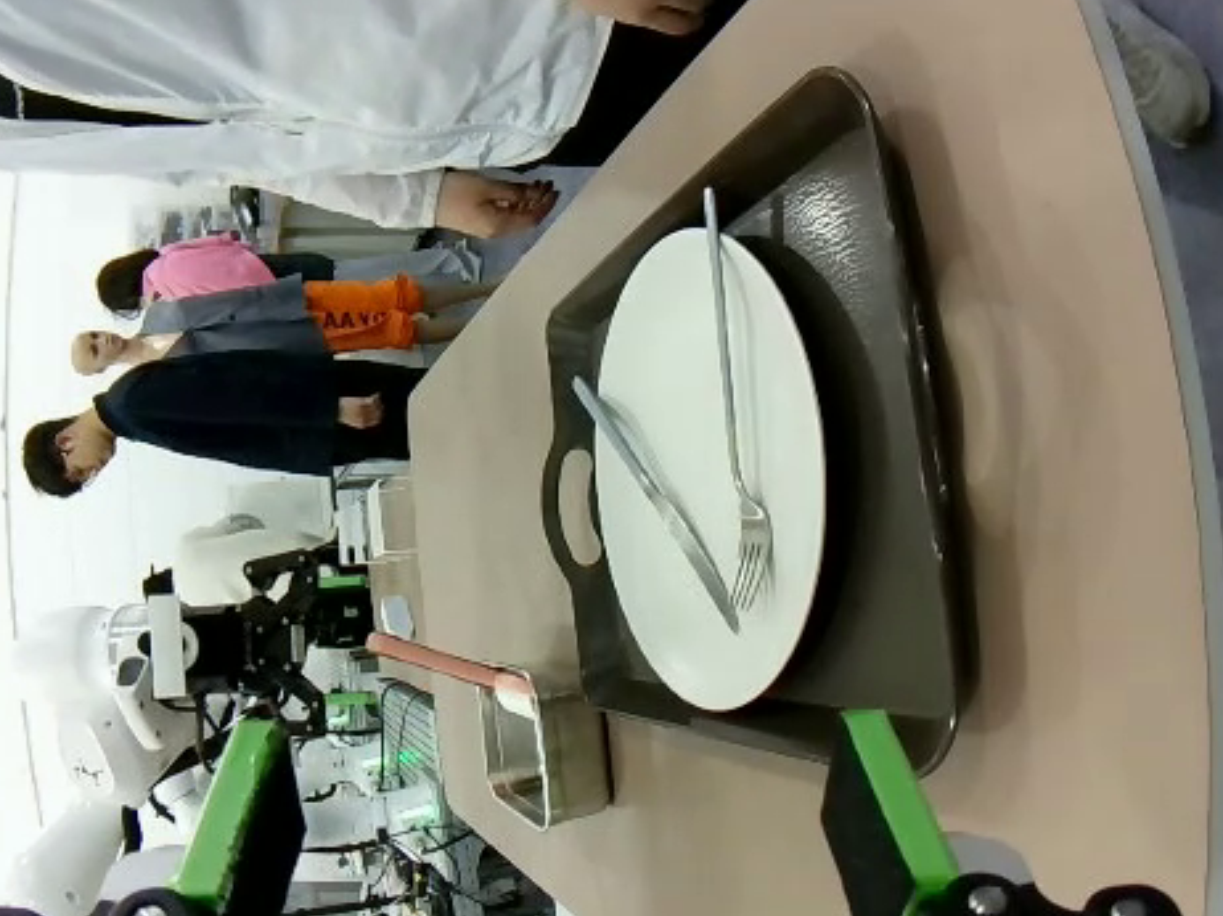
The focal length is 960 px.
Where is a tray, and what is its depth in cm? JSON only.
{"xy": [808, 186], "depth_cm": 43.0}
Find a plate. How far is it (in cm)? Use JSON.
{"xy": [657, 385], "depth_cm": 55.8}
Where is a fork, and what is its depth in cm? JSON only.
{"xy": [755, 522], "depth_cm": 47.0}
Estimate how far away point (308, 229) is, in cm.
443.5
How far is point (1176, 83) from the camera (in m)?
0.909
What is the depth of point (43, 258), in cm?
469.8
